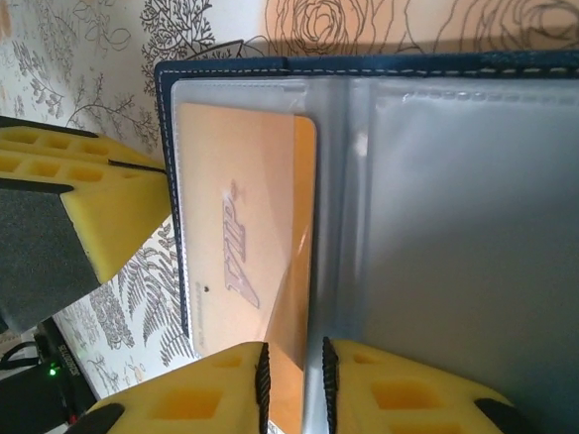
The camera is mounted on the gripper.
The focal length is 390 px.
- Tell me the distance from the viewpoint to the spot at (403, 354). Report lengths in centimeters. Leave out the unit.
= 8.2
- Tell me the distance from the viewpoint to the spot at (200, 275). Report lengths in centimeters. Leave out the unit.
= 13.2
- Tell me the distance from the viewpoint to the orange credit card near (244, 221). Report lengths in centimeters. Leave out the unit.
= 10.5
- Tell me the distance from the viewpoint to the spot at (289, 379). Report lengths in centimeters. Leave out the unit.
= 10.4
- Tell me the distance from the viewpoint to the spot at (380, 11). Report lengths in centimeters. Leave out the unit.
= 7.4
